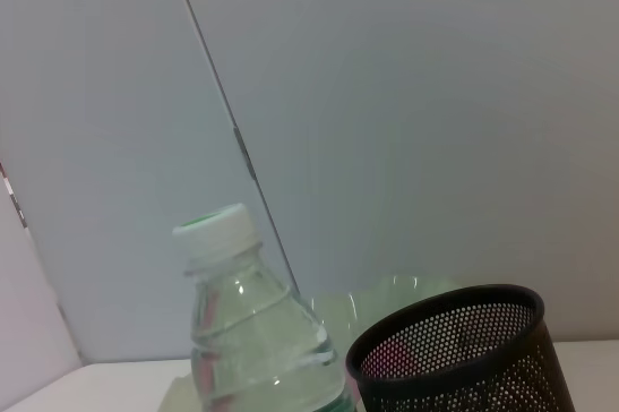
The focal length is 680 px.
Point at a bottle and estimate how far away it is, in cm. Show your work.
Location: (257, 359)
Edge pixels: (191, 356), (318, 320)
Size in the image = √((318 − 191)² + (356 − 320)²) = 132 px
True size ≈ 5.2 cm
Depth = focal length × true size / size in the image = 680 × 5.2 / 132 = 26.8 cm
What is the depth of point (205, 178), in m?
0.620
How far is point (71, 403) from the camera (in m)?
0.709
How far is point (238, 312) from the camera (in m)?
0.266
